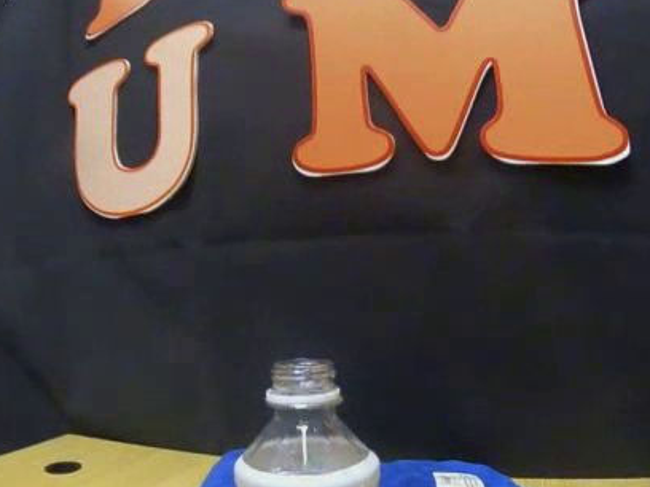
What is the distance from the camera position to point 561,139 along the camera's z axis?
334mm

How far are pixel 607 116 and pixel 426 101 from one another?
137 millimetres

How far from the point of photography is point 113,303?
51.6 cm

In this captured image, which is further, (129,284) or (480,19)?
(129,284)

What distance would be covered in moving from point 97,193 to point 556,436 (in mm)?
534

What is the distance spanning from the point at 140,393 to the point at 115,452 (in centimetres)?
8.2

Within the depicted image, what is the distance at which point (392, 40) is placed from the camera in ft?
1.280

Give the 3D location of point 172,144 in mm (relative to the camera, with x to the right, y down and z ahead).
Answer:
(-149, -119, 486)

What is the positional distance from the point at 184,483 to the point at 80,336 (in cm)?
25.4

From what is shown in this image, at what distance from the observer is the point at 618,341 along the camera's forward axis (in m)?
0.322

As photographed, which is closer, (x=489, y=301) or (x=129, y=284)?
(x=489, y=301)

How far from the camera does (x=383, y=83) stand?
1.289 feet

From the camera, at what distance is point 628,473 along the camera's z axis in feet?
1.042

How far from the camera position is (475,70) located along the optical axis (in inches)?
14.21

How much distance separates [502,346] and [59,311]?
0.499 m

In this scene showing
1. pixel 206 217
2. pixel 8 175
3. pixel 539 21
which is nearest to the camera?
pixel 539 21

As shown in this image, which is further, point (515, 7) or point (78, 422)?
point (78, 422)

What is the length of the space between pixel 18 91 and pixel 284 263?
55.9cm

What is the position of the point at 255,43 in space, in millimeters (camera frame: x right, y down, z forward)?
(-64, -224, 452)

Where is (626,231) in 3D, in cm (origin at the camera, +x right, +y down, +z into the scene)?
(21.4, -2.2, 31.9)

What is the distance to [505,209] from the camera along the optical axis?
35.6 centimetres

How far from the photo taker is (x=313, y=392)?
0.138 meters

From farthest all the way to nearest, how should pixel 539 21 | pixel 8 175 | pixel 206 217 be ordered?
pixel 8 175 → pixel 206 217 → pixel 539 21
